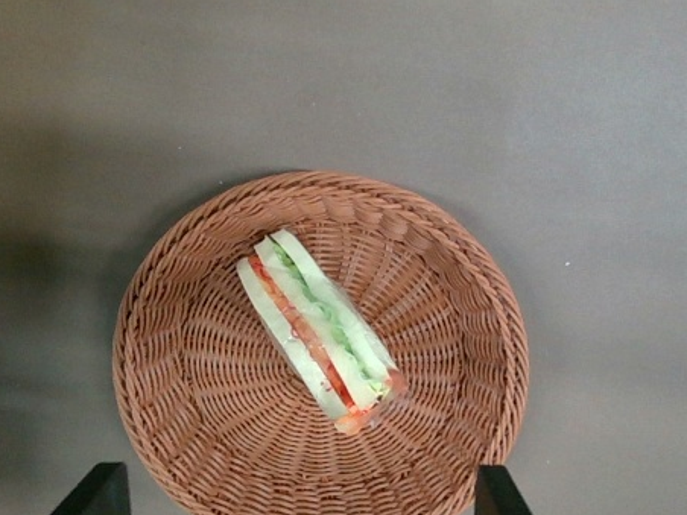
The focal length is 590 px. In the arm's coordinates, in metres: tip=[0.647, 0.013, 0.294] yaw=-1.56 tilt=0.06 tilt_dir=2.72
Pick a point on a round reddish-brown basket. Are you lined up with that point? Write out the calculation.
Round reddish-brown basket: at (195, 413)
Going straight down, the gripper lands at: (339, 285)
Error right in the picture ~ -0.118 m
Error up in the picture ~ -0.116 m
Picture right, in the arm's axes = (cos(yaw), sin(yaw)) = (cos(-1.56), sin(-1.56)) = (0.011, -1.000)
Picture up, in the arm's axes = (-sin(yaw), cos(yaw)) = (1.000, 0.011)
Move = error right * picture right + error up * picture up = -0.118 * (0.011, -1.000) + (-0.116) * (1.000, 0.011) = (-0.117, 0.117) m
Goal = tip + move = (0.647, 0.013) + (-0.117, 0.117) = (0.530, 0.130) m
Distance to move = sqrt((-0.117)**2 + 0.117**2) = 0.165 m
Lined up (within 0.02 m)? 0.165 >= 0.02, so no
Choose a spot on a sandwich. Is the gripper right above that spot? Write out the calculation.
Sandwich: at (316, 325)
Going straight down, the gripper lands at: (339, 285)
Error right in the picture ~ -0.013 m
Error up in the picture ~ -0.018 m
Picture right, in the arm's axes = (cos(yaw), sin(yaw)) = (cos(-1.56), sin(-1.56)) = (0.011, -1.000)
Picture up, in the arm's axes = (-sin(yaw), cos(yaw)) = (1.000, 0.011)
Move = error right * picture right + error up * picture up = -0.013 * (0.011, -1.000) + (-0.018) * (1.000, 0.011) = (-0.018, 0.013) m
Goal = tip + move = (0.647, 0.013) + (-0.018, 0.013) = (0.629, 0.026) m
Distance to move = sqrt((-0.018)**2 + 0.013**2) = 0.022 m
Lined up (within 0.02 m)? 0.022 >= 0.02, so no
